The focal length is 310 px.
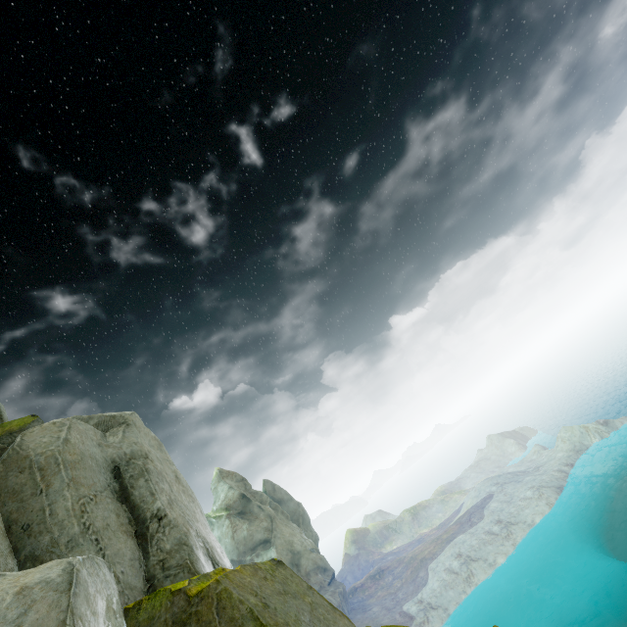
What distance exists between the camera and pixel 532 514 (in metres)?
42.3

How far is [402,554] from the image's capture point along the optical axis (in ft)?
188

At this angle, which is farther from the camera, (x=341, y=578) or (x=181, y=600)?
(x=341, y=578)

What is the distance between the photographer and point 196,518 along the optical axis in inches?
519

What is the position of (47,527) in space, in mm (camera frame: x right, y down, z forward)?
(-6947, 5591, 8188)

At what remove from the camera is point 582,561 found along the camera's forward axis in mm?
31484

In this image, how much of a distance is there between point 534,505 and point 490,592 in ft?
45.2

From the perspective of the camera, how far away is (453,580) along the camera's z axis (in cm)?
3956

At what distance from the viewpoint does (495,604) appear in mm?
34656

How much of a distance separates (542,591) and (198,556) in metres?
39.8

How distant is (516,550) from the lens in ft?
127

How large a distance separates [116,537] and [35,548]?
6.63 ft

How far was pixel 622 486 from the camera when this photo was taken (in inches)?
1769

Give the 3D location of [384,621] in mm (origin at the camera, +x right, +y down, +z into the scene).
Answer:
(8666, 37593, 38250)

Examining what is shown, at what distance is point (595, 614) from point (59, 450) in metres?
43.2

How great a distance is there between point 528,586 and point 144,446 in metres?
43.5

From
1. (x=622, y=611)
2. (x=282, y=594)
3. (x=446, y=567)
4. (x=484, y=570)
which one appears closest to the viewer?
(x=282, y=594)

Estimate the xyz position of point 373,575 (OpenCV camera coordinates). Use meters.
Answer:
(9.96, 43.34, 51.84)

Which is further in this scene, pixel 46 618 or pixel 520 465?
pixel 520 465

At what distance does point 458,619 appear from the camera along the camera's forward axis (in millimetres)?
35281

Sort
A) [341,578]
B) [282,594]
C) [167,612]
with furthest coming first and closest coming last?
[341,578], [282,594], [167,612]

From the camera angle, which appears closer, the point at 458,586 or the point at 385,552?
the point at 458,586

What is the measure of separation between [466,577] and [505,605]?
5.64 m
